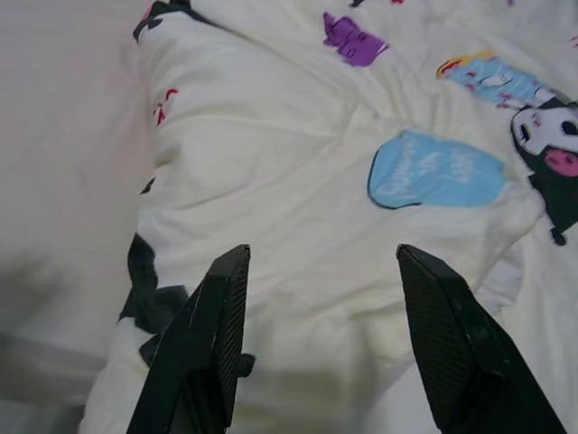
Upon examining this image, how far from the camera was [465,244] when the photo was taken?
22.7 centimetres

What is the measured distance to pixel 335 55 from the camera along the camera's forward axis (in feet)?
1.533

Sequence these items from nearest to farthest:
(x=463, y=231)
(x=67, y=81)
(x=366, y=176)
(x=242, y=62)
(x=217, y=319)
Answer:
(x=217, y=319) < (x=463, y=231) < (x=366, y=176) < (x=242, y=62) < (x=67, y=81)

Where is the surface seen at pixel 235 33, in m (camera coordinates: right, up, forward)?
(-0.067, 0.225, 0.464)

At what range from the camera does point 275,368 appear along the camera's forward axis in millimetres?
212

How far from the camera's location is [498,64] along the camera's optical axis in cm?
49.9

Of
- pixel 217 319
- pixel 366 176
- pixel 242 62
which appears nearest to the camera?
pixel 217 319

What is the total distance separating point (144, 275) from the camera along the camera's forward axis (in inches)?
10.43

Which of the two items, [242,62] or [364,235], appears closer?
[364,235]

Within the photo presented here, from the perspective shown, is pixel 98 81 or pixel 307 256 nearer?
pixel 307 256

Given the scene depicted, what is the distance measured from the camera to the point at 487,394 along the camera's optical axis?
0.228ft

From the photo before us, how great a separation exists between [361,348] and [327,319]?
0.083ft

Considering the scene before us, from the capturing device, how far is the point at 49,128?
16.76 inches

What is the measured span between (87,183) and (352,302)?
1.029 ft

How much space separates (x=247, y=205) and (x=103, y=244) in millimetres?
173

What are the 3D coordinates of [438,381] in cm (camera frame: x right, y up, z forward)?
(3.4, -3.8, 8.4)

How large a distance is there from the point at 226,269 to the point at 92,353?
0.926ft

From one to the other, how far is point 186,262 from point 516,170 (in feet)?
1.144

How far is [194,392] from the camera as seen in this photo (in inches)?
2.71

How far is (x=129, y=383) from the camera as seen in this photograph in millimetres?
240

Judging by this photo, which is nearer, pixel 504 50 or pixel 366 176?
pixel 366 176

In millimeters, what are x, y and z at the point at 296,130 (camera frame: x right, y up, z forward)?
(7, 68, 305)

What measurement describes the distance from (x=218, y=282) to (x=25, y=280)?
0.334m
